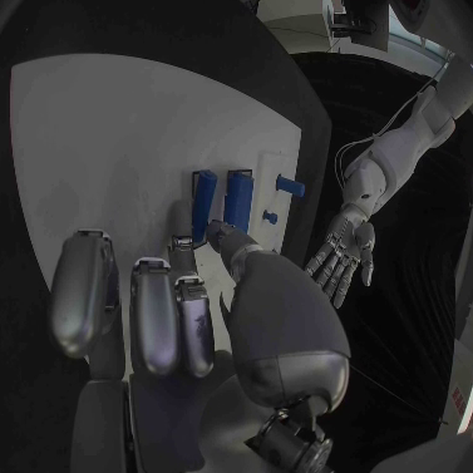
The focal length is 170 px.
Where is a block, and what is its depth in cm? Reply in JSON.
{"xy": [239, 198], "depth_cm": 15.0}
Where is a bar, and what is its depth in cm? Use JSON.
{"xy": [203, 190], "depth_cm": 12.7}
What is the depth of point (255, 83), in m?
0.157
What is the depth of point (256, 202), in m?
0.224
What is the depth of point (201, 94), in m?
0.118
